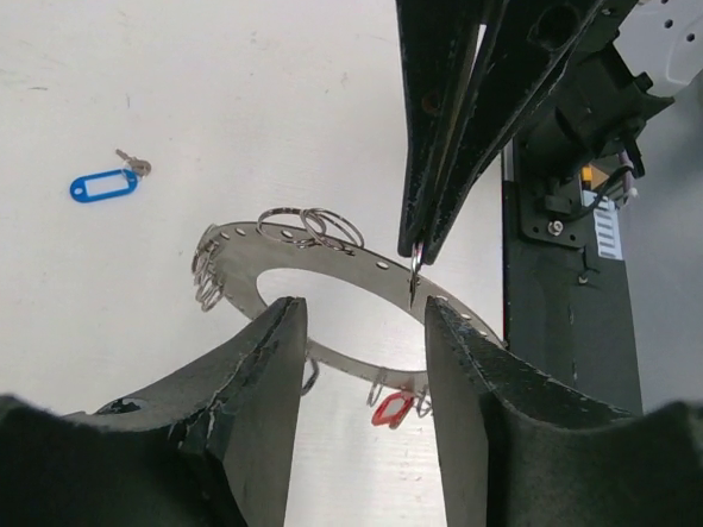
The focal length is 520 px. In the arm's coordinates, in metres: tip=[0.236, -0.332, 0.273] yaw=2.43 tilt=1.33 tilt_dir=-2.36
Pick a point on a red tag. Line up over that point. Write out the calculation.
Red tag: pixel (393, 411)
Where the gripper would land: (275, 416)
Offset right in the image ≈ 0.088 m
Offset up in the image ≈ 0.007 m
Image right, in the arm's axes = (cos(yaw), sin(yaw)) = (cos(2.43), sin(2.43)) = (-0.757, 0.653)
Image up, in the arm's axes = (-sin(yaw), cos(yaw)) = (-0.653, -0.757)
Move = offset right × image right + offset up × image up = 0.088 × (-0.757, 0.653) + 0.007 × (-0.653, -0.757) = (-0.071, 0.052) m
Target = tip + move = (0.236, -0.332) + (-0.071, 0.052) = (0.165, -0.280) m
Length of the move = √((-0.071)² + 0.052²) = 0.088 m
Lined up to begin with (within 0.02 m)? 0.088 ≥ 0.02, so no
